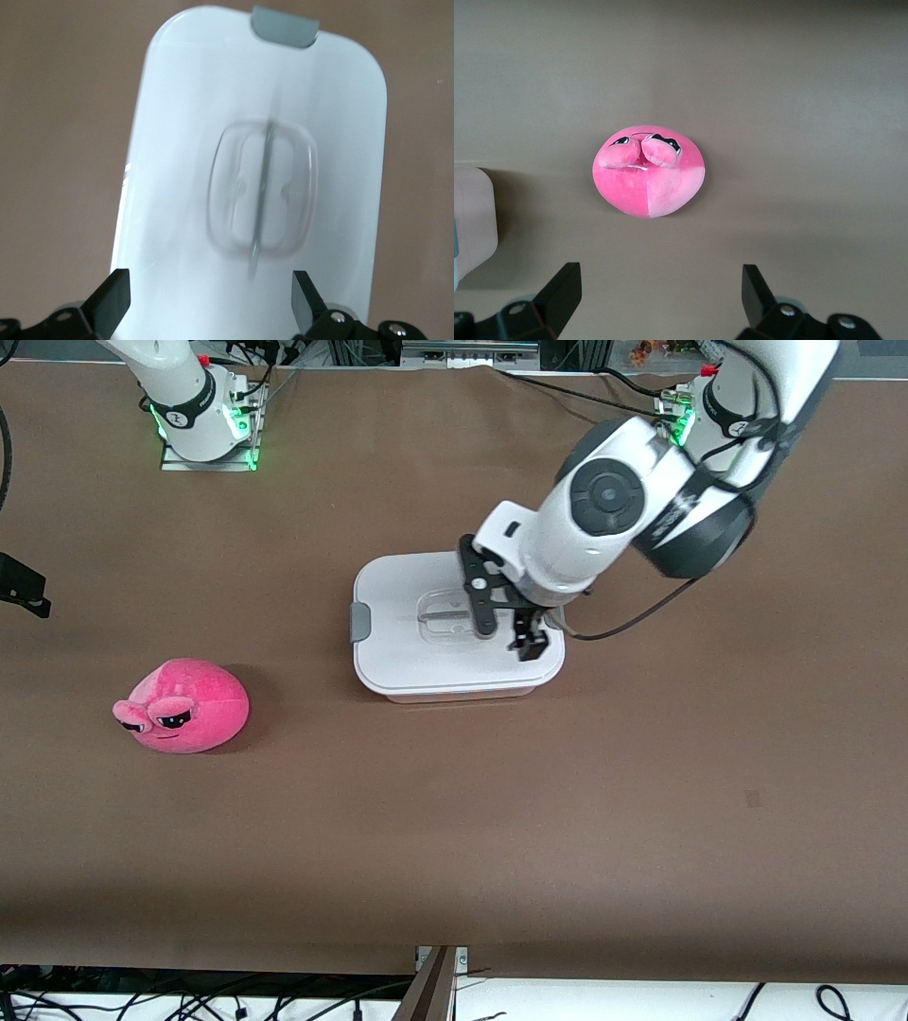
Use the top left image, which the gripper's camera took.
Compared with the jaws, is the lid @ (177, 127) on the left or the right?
Left.
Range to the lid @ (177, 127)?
256 mm.
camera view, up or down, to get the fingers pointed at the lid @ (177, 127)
Up.
